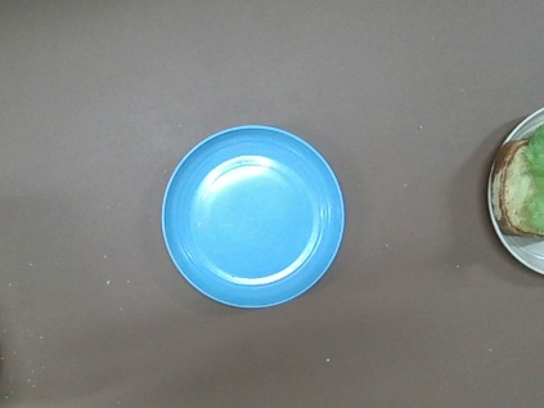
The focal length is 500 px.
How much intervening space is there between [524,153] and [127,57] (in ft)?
1.430

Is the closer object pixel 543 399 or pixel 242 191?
pixel 242 191

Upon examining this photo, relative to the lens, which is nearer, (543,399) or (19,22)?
(19,22)

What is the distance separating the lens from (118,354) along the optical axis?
21.72 inches

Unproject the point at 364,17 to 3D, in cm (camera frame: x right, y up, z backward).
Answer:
(10.0, 20.4, -57.6)

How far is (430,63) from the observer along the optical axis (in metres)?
0.585

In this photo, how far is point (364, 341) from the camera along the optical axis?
1.907 feet

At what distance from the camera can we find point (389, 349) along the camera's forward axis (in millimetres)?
585

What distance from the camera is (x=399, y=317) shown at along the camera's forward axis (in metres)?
0.585

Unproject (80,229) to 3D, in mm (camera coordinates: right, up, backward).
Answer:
(-217, -29, -546)

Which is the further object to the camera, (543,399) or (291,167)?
(543,399)

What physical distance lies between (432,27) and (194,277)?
15.01 inches

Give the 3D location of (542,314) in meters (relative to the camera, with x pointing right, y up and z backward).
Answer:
(0.314, -0.130, -0.603)

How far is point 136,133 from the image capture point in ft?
1.809

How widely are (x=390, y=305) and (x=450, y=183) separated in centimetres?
15.5

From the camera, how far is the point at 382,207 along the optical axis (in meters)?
0.582

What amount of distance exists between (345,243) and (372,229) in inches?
1.36

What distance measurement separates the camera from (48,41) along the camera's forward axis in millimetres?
540

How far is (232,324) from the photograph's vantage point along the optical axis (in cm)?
56.5

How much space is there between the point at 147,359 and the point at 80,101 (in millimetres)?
303

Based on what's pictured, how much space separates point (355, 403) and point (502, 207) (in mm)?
273
